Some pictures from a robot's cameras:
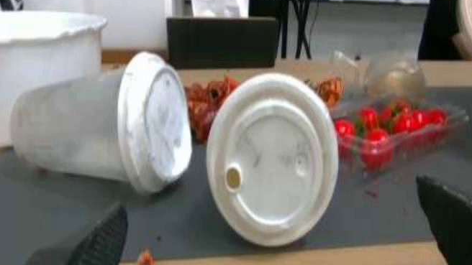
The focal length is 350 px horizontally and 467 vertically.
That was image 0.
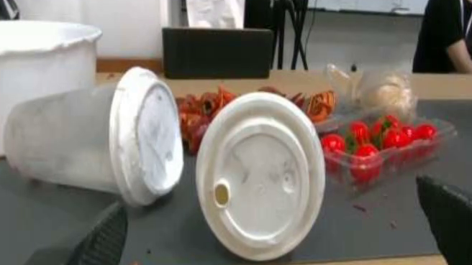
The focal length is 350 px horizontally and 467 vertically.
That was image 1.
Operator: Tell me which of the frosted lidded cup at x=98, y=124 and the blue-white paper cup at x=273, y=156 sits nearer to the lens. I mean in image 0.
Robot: The blue-white paper cup.
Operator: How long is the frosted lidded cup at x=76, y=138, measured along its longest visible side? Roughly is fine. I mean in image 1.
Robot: 0.16 m.
